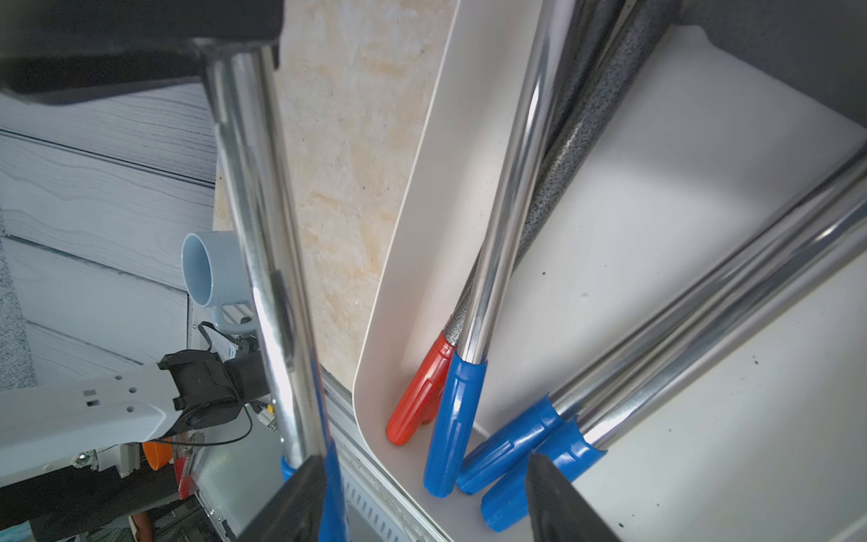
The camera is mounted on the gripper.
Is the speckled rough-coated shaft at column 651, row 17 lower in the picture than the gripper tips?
no
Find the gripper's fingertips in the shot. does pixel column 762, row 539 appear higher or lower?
lower
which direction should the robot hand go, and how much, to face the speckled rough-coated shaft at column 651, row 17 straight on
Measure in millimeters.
right 112 millimeters / up 132 millimeters
